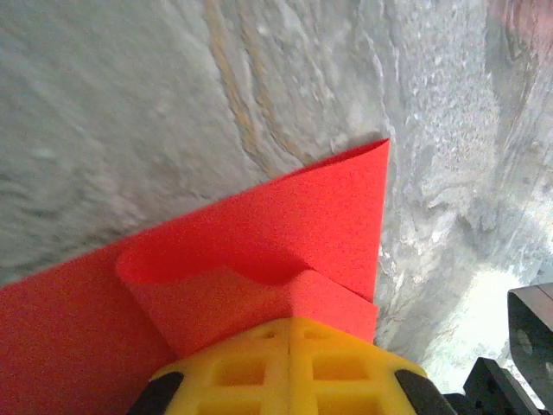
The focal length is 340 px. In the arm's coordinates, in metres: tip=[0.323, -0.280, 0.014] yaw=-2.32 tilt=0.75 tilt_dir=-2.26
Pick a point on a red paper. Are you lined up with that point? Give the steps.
Red paper: pixel (89, 328)
Spot straight below the gripper: (282, 332)
Error right in the picture: about -0.043 m
Error up in the picture: about 0.027 m
Picture right, in the arm's axes = (cos(yaw), sin(yaw)) = (cos(-2.32), sin(-2.32)) = (-0.681, -0.732)
Picture up, in the arm's axes = (-sin(yaw), cos(yaw)) = (0.732, -0.681)
Move = error right * picture right + error up * picture up = -0.043 * (-0.681, -0.732) + 0.027 * (0.732, -0.681) = (0.049, 0.013) m
Target = tip + move = (0.323, -0.280) + (0.049, 0.013) = (0.372, -0.267) m
Length of the move = sqrt(0.049^2 + 0.013^2) = 0.051 m
Lined up (within 0.02 m)? 0.051 >= 0.02, so no
